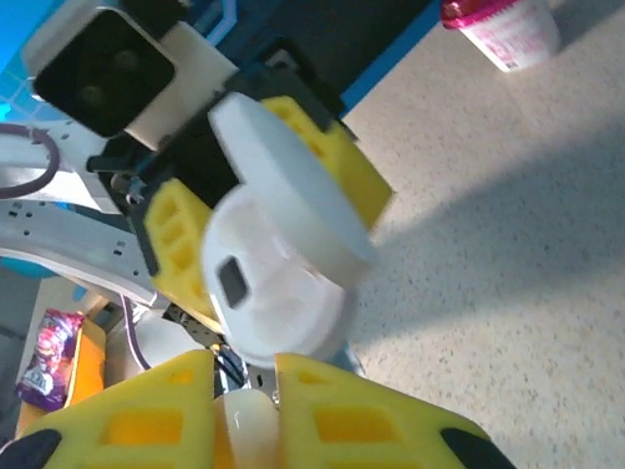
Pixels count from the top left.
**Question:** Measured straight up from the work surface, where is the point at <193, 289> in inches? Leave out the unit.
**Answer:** 11.9

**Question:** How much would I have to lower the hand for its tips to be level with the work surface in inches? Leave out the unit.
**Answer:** 12.4

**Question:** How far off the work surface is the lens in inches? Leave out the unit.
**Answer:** 14.8

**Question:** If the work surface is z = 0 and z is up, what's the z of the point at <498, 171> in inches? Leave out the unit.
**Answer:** 0.0

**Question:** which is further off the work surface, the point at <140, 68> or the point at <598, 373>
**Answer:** point at <140, 68>

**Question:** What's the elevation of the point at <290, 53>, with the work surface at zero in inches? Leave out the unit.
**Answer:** 11.9

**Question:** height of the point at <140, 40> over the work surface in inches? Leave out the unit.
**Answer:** 13.9

